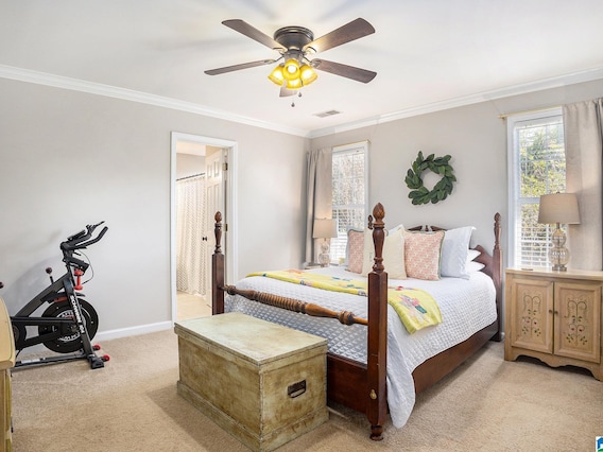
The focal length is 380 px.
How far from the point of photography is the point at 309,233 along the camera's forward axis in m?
5.51

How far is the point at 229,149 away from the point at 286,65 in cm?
241

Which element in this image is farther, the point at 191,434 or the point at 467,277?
the point at 467,277

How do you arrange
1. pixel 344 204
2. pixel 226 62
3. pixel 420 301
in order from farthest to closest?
pixel 344 204 → pixel 226 62 → pixel 420 301

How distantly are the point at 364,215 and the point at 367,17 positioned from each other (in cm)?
285

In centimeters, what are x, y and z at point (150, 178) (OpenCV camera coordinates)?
(-163, -51, 409)

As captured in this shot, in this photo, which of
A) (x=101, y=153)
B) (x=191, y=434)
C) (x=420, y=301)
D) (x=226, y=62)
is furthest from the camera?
(x=101, y=153)

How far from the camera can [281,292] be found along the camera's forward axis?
2838mm

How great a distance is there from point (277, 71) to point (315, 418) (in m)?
2.22

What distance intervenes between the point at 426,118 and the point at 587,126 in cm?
156

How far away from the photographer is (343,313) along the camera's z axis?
2.21 metres

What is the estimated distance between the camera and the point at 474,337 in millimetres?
3153

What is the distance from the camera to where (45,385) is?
8.99 feet

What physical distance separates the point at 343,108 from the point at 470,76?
1.45 metres

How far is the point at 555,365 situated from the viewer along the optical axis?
3080 mm

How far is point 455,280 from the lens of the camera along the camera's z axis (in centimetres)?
340

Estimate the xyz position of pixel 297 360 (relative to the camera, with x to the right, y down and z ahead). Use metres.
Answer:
(-0.02, 0.73, 2.07)

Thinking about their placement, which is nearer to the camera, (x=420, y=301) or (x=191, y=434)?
(x=191, y=434)

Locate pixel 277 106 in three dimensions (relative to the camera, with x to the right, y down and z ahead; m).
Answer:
(-0.28, -1.39, 4.41)

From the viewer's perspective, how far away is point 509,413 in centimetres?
239

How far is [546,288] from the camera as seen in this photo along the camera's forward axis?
10.2ft

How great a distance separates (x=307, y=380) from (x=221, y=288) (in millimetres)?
1325

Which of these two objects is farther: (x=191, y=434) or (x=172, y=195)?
(x=172, y=195)
